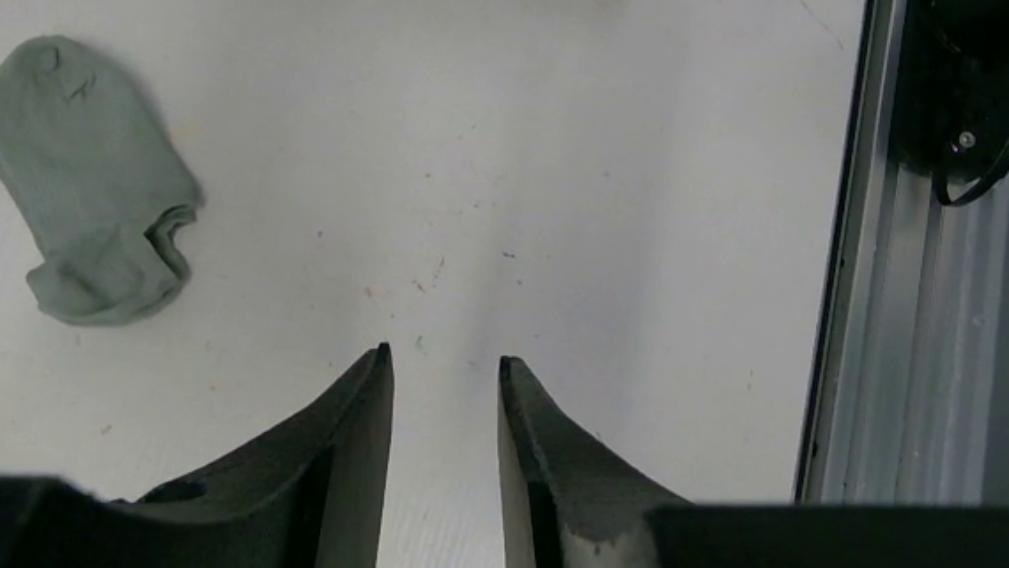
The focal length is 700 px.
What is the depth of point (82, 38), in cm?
38.5
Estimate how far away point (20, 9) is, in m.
0.39
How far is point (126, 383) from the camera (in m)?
0.35
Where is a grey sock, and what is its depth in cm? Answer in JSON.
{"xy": [100, 186], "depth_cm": 36.1}
